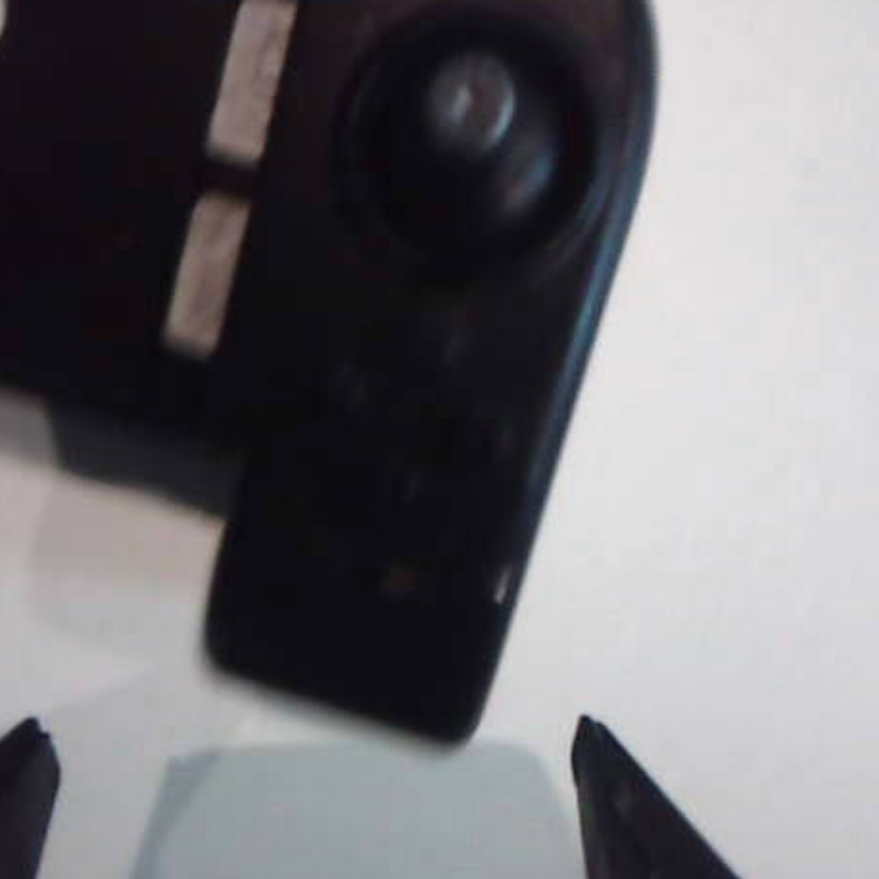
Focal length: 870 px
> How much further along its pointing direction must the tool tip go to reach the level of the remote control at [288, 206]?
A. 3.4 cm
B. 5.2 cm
A. 3.4 cm
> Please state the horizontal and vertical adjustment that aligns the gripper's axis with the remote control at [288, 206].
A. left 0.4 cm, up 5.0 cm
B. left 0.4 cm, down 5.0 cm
A. left 0.4 cm, up 5.0 cm
